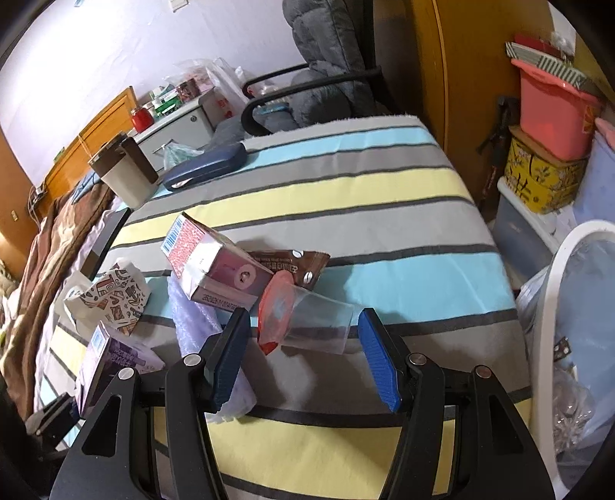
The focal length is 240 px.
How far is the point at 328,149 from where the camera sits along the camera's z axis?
27.3cm

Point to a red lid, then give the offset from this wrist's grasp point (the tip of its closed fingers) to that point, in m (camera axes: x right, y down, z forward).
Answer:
[276,311], offset (-0.014, -0.006, -0.006)

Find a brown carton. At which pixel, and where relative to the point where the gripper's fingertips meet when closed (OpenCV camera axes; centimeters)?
[300,265], offset (-0.1, -2.9, 2.2)

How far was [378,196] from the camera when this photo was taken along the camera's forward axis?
0.649 feet

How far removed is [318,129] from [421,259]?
262 mm

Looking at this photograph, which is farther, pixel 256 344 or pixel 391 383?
pixel 256 344

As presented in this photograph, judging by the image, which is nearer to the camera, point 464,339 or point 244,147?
point 464,339

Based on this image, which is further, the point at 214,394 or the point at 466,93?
the point at 466,93

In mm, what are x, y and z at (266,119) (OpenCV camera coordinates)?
(-92, -367, 561)

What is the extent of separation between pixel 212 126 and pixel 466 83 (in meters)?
0.778

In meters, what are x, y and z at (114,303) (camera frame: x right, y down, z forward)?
(-0.176, 0.046, 0.169)

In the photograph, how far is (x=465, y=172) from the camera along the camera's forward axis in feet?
1.740

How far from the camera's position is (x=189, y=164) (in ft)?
1.092

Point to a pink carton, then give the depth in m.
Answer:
(208, 262), 0.131 m

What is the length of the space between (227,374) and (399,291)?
0.112 meters

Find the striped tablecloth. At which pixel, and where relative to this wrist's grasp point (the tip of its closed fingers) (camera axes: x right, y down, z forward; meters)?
[346,185], offset (0.043, -0.104, 0.090)

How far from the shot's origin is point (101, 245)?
316 mm

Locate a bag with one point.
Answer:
(572,308)

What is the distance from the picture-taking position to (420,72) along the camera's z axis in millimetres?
370

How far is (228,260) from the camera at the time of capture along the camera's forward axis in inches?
5.29

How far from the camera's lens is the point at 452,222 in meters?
0.158

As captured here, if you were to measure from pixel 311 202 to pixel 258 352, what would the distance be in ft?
0.458
